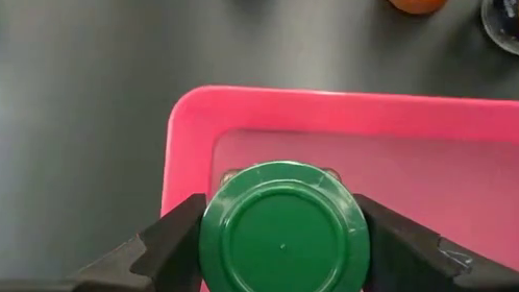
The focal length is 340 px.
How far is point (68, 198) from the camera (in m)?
0.230
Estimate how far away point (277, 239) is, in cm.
8.2
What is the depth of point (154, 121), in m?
0.229
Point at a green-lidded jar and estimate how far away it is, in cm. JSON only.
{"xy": [285, 241], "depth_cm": 8.2}
